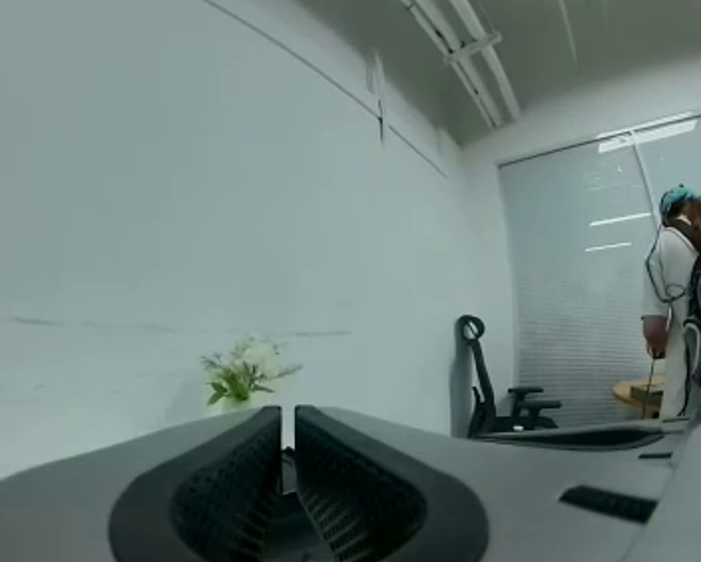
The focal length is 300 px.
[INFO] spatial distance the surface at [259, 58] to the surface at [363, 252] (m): 0.797
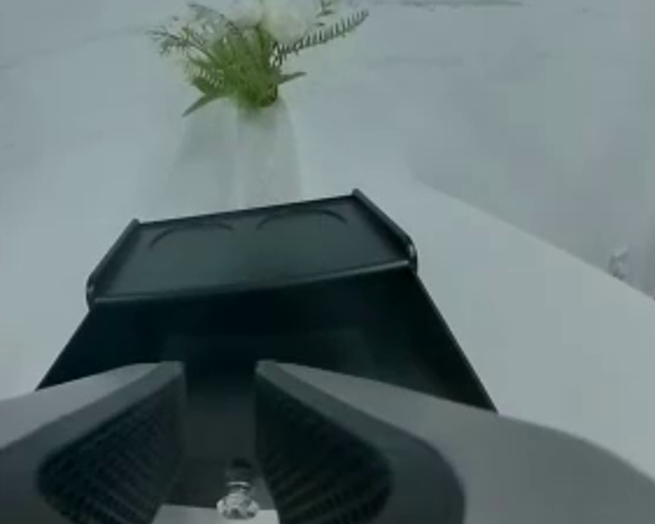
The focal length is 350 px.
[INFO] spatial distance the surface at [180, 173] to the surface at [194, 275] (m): 0.296
